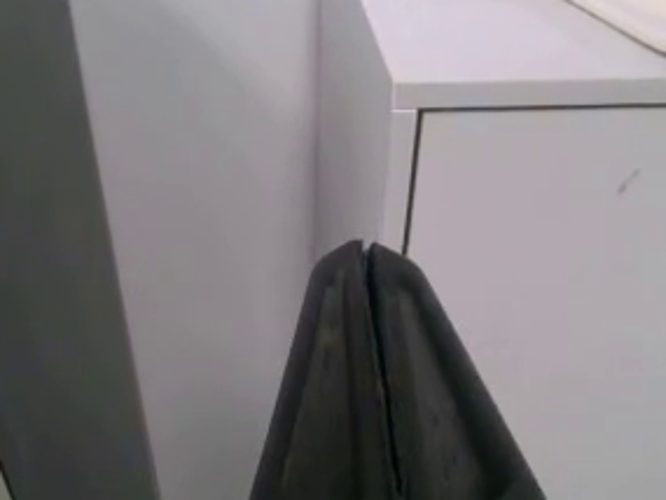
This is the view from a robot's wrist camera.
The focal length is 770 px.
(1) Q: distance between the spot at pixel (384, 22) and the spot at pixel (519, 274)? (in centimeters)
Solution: 12.9
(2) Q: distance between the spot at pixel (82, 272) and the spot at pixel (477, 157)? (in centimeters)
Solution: 29.7
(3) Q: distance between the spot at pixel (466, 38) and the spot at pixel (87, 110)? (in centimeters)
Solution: 31.8
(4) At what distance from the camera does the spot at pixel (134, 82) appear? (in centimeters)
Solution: 55.1
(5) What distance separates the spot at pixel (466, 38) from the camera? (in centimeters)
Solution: 34.3
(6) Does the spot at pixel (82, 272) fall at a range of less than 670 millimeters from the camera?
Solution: Yes.
